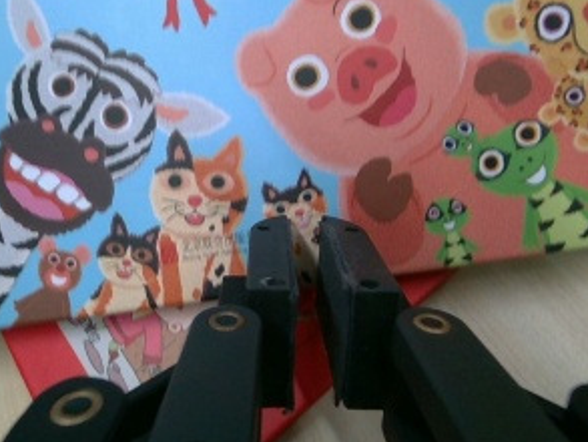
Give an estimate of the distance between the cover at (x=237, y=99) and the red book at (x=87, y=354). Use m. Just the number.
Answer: 0.068
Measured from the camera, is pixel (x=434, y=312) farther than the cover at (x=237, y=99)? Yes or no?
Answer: No.
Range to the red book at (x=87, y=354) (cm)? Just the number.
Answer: 9.8
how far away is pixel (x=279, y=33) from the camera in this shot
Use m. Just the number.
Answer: 0.091
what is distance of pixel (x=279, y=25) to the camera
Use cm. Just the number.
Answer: 9.1
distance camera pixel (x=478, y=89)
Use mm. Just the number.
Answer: 93
